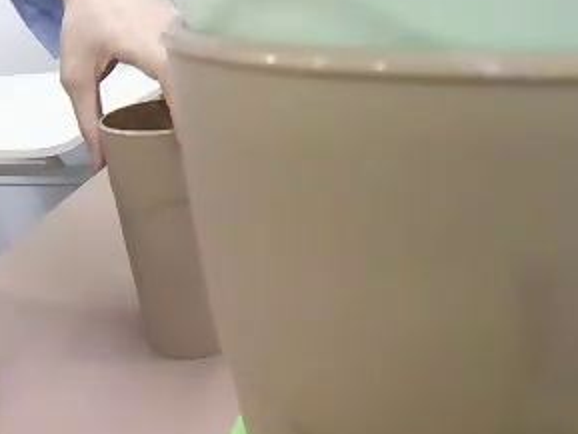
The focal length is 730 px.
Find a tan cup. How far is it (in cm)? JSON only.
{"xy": [139, 139], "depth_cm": 40.5}
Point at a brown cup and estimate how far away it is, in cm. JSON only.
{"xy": [481, 261], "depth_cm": 6.6}
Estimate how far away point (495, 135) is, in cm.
6.1
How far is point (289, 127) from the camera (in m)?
0.066
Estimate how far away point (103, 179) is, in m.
0.818
